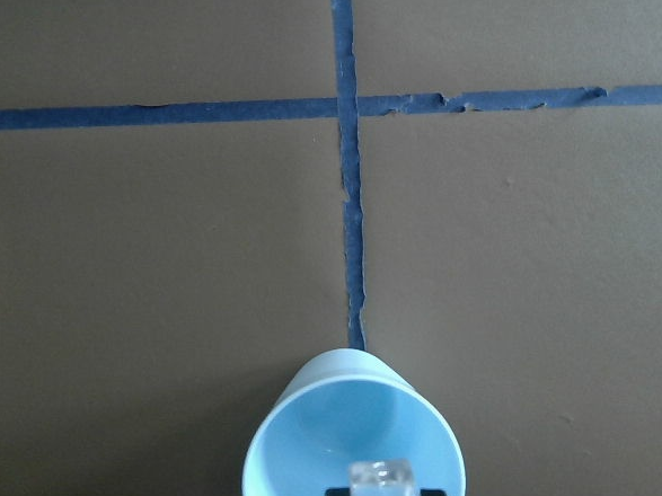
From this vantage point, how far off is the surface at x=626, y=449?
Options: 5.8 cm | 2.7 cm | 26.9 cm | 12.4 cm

26.9 cm

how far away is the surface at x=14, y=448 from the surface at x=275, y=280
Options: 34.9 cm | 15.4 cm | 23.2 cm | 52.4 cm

15.4 cm

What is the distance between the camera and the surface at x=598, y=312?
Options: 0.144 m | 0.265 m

0.265 m

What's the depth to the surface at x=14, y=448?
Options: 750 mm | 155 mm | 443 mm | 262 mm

262 mm

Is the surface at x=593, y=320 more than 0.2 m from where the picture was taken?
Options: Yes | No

Yes

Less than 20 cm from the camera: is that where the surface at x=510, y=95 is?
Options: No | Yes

No

